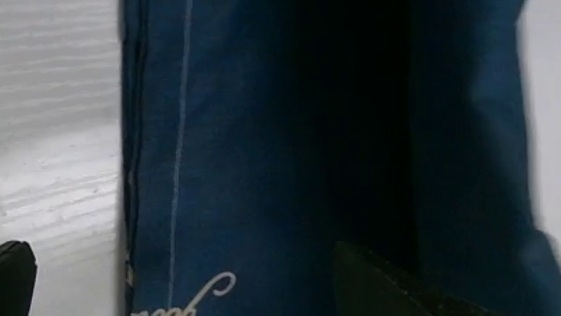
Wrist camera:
Question: The fabric at pixel [324, 88] — depth?
Options: 20.2 centimetres | 33.0 centimetres
Answer: 20.2 centimetres

Question: Gripper aimed at the fabric at pixel [324, 88], within 3.4 centimetres?
Options: No | Yes
Answer: No

